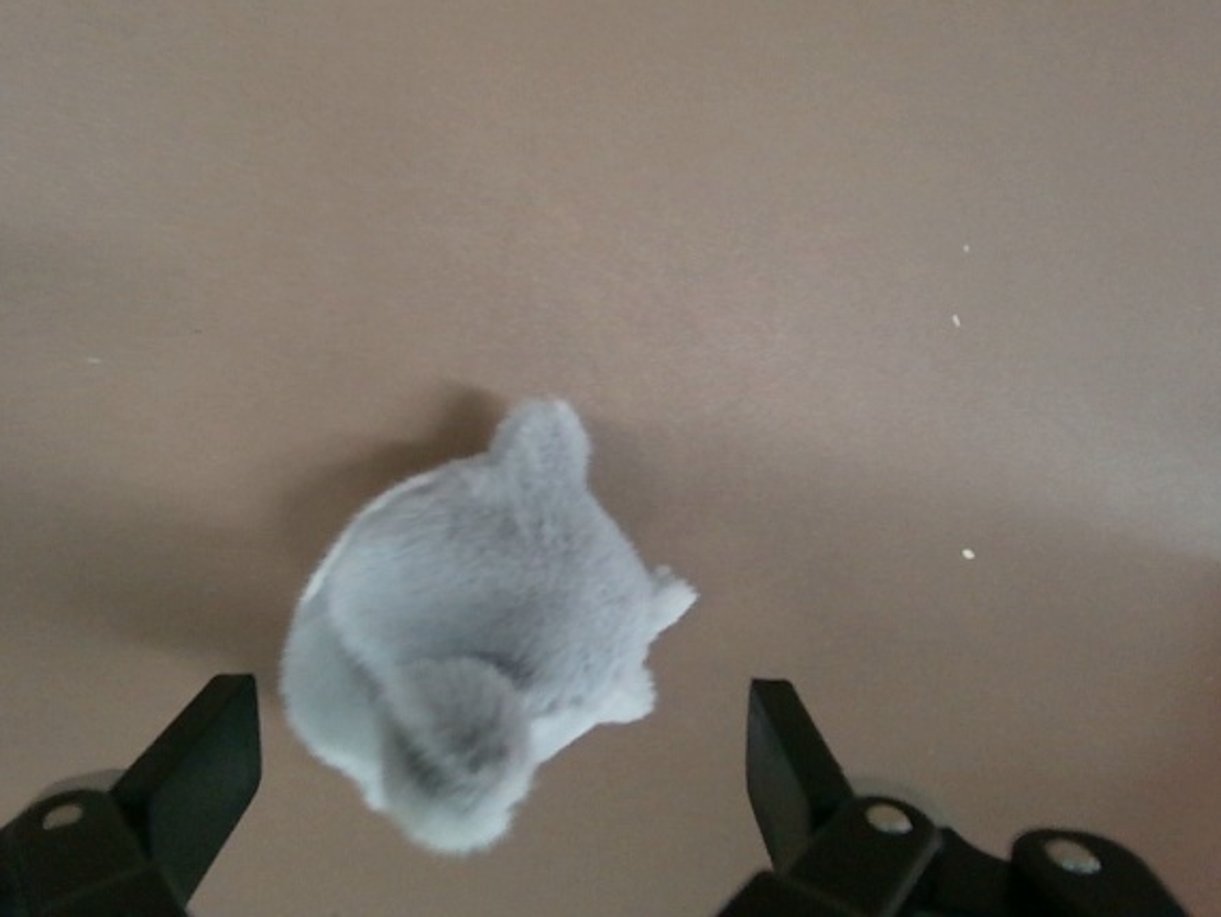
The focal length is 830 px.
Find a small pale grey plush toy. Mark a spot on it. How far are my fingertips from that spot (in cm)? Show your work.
Where the fingertips would meet: pixel (503, 725), depth: about 16.4 cm
Small pale grey plush toy: pixel (476, 628), depth: about 18.5 cm
Ahead = object depth - fingertip depth = 18.5 - 16.4 = 2.1 cm
Right of the fingertips: about -0.7 cm
Down from the fingertips: about -1.4 cm
Total distance = sqrt(ahead^2 + right^2 + down^2) = sqrt(2.1^2 + (-0.7)^2 + (-1.4)^2) = 2.6 cm
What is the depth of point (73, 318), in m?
0.206
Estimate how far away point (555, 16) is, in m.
0.230
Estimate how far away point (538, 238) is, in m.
0.237
